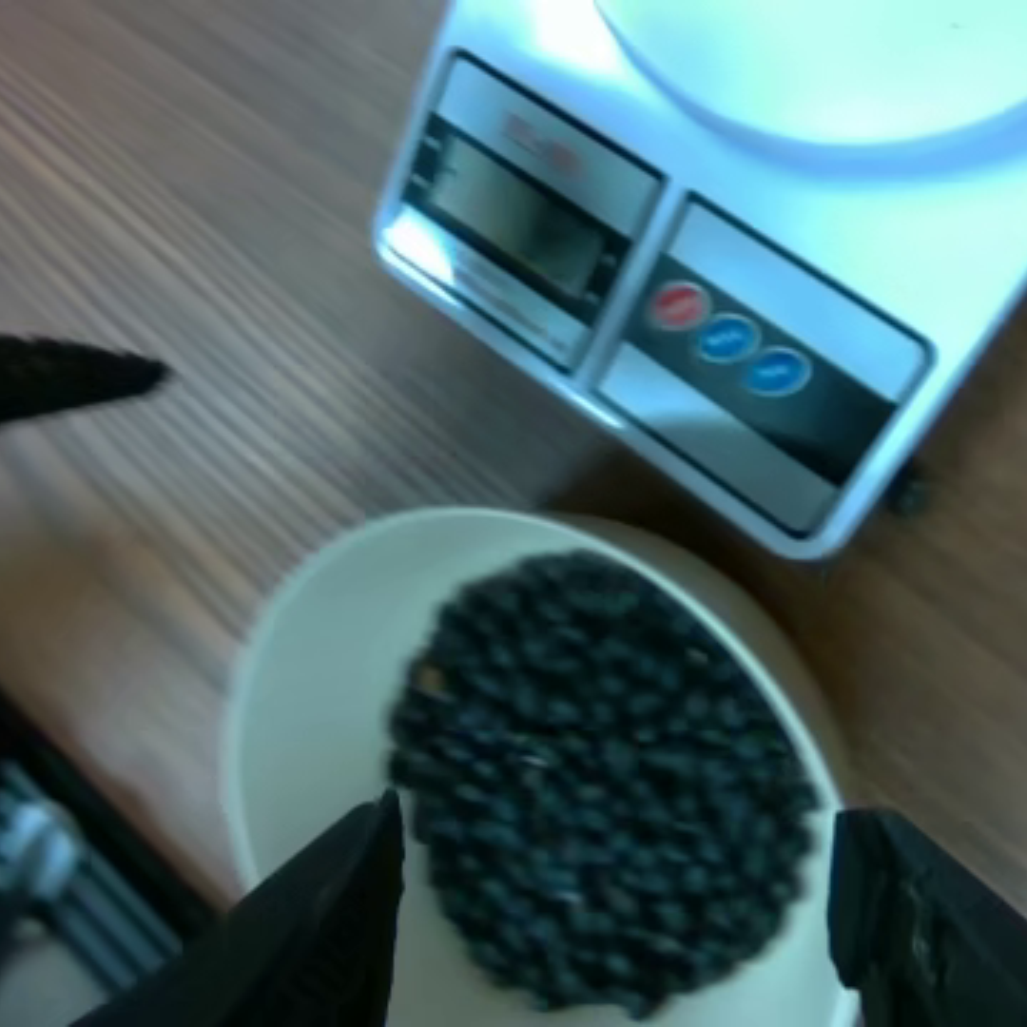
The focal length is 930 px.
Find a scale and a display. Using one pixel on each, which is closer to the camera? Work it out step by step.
Scale: pixel (737, 198), depth ≈ 20.8 cm
Display: pixel (534, 229), depth ≈ 23.3 cm
Compare the depths: 20.8 < 23.3
Answer: scale
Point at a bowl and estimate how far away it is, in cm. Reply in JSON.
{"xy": [349, 614], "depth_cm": 24.9}
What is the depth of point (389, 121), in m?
0.27
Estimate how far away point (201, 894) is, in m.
0.36
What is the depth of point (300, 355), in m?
0.29
